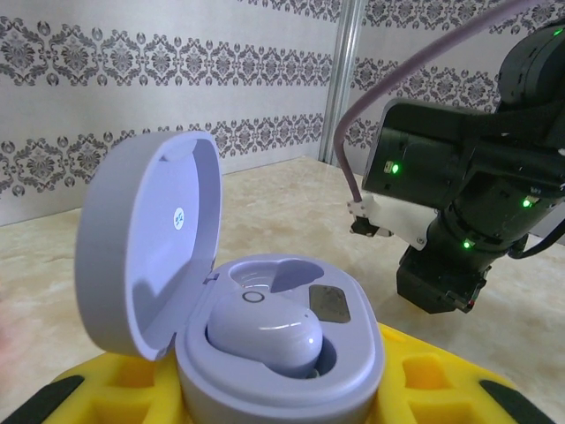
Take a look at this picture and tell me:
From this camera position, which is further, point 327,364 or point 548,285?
point 548,285

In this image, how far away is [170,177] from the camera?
0.262 ft

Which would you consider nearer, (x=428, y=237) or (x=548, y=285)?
(x=428, y=237)

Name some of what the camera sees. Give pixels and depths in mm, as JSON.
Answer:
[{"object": "open lilac charging case", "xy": [282, 354], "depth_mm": 58}]

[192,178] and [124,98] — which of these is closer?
[192,178]

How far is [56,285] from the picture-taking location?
1.134ft

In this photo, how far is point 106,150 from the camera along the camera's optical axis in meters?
0.500

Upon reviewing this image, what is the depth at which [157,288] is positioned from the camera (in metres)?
0.077

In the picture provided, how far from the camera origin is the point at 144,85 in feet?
1.668

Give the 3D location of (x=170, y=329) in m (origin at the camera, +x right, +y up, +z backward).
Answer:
(-0.021, -0.023, -0.068)

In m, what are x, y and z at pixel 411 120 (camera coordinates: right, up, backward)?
(0.088, 0.061, -0.226)

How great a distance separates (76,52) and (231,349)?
49.8 centimetres

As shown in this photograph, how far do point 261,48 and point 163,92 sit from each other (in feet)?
0.722

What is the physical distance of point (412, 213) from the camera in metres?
0.314

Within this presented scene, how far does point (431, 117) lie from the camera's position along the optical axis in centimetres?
22.2

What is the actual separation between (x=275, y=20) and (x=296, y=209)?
36.5cm

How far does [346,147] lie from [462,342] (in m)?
0.622

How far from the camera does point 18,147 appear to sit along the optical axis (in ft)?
1.376
